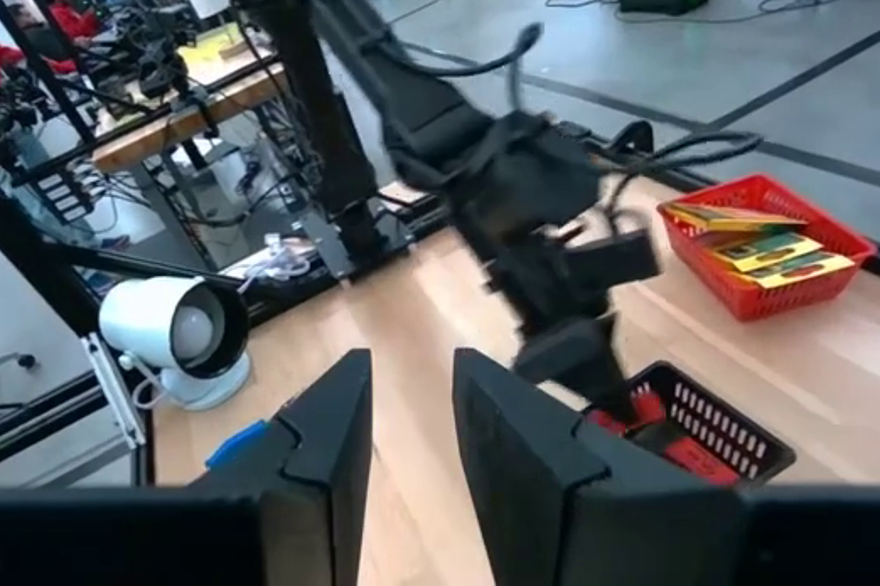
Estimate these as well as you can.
the move, not forward, that aims the claw at the black basket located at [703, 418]?
Right: 0.249m and down: 0.193m.
If the hand keeps moving straight where it points, how far until the fingertips are level with the black basket?
0.260m.
